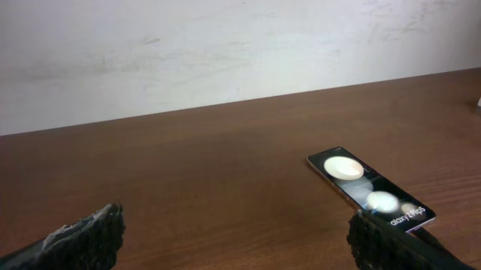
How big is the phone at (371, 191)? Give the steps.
True size ≈ 16.5 cm
Endpoints: (317, 153), (421, 226)
Size in the image = √((421 − 317)² + (226 − 153)²) = 127 px
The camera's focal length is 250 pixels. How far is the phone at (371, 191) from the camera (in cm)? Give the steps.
Depth = focal length × true size ÷ size in the image = 250 × 16.5 ÷ 127 = 32.5 cm
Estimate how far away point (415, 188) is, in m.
0.330
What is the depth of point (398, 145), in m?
0.419
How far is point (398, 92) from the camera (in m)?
0.611
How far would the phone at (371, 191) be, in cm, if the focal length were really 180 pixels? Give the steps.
Depth = focal length × true size ÷ size in the image = 180 × 16.5 ÷ 127 = 23.4 cm
